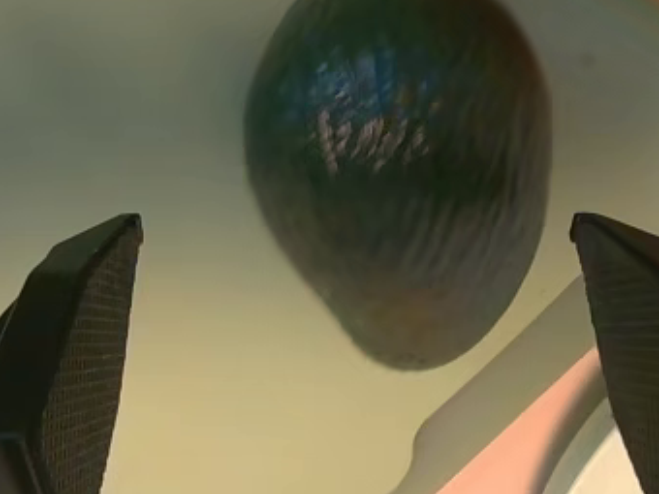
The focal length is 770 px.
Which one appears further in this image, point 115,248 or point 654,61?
point 654,61

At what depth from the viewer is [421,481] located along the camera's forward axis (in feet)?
0.73

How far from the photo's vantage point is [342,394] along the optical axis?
0.683 ft

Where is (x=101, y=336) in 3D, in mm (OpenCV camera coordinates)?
(-32, 12, 106)

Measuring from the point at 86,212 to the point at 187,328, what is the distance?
39 mm

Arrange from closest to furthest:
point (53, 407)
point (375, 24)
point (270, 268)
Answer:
1. point (53, 407)
2. point (375, 24)
3. point (270, 268)

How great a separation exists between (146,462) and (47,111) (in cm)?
9.6

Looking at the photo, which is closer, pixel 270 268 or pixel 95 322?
pixel 95 322

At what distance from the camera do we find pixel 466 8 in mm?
131

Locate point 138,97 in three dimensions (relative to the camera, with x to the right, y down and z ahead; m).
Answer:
(-0.042, -0.033, 0.166)

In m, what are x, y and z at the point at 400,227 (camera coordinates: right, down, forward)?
(0.012, -0.004, 0.134)

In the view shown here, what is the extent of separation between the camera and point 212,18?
0.536 ft

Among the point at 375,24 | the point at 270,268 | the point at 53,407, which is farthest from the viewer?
the point at 270,268

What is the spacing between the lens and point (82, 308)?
0.10 m

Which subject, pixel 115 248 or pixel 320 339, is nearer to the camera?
pixel 115 248

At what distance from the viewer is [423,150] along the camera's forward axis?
128mm

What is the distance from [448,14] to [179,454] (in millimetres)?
135

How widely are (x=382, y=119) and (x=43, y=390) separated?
0.227 ft

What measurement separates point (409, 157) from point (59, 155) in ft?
0.28

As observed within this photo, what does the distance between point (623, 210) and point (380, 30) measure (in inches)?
4.30

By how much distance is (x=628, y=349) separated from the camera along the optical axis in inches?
4.40

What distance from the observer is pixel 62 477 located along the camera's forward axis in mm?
88

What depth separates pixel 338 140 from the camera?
0.13m
